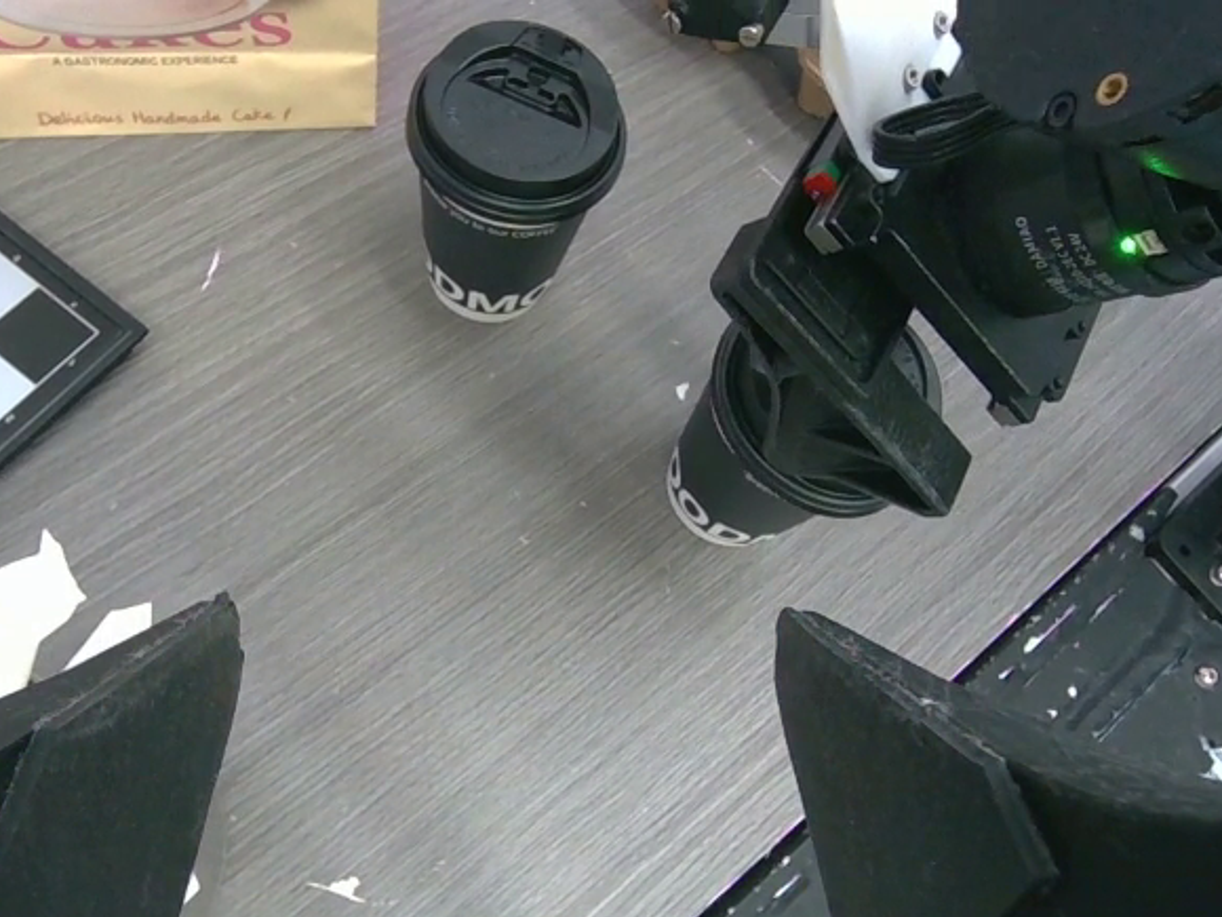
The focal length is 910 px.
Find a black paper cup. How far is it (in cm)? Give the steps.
Location: (517, 121)
Edge pixels: (423, 183), (623, 152)
Size in the image = sqrt((623 - 423)**2 + (183 - 152)**2) = 202 px
Physical size ~ 8.1 cm
Depth = focal length * physical size / size in the image = 910 * 8.1 / 202 = 36.5 cm
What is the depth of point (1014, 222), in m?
0.21
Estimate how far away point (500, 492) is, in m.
0.43
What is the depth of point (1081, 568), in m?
0.47
